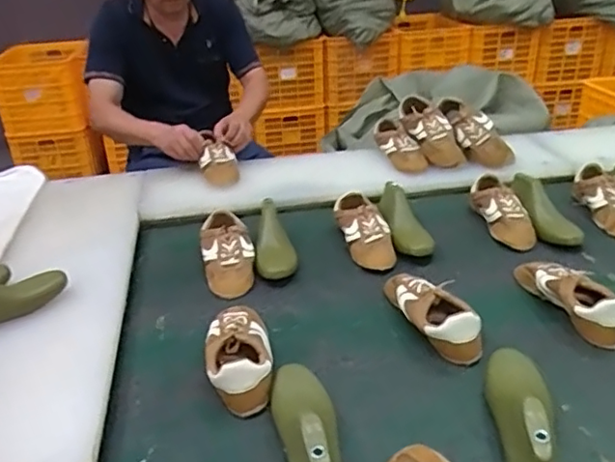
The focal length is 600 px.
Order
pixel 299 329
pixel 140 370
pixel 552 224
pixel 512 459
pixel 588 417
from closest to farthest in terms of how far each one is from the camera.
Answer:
pixel 512 459 < pixel 588 417 < pixel 140 370 < pixel 299 329 < pixel 552 224

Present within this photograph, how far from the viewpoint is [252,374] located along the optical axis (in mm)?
803

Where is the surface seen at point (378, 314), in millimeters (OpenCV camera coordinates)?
(121, 142, 1011)

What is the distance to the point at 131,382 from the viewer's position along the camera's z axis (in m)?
0.871

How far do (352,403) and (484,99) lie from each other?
122.1 cm

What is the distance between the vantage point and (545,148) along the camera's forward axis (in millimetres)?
1618

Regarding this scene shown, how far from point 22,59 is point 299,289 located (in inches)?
84.61

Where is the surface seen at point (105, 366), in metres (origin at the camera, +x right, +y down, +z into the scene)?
(-0.302, 0.203, 0.884)

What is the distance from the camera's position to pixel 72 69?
2.694 metres

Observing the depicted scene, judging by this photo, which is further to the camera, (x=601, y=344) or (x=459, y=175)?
(x=459, y=175)

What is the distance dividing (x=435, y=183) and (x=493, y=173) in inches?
5.24

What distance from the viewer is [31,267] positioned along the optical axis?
103.1 centimetres

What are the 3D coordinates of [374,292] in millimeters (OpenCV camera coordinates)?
(119, 110, 1069)

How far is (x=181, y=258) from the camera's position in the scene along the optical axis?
116.7cm

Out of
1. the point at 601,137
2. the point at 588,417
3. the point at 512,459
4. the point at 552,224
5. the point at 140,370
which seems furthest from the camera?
the point at 601,137

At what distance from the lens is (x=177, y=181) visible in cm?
141.8

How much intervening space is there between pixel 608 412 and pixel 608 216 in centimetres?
56.7

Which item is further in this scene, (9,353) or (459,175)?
(459,175)

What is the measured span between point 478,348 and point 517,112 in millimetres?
1042

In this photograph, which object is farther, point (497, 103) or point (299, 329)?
point (497, 103)

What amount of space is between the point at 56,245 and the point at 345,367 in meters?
0.582

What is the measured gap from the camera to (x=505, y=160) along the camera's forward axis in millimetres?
1421

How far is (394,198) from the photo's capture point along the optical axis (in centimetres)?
123.4
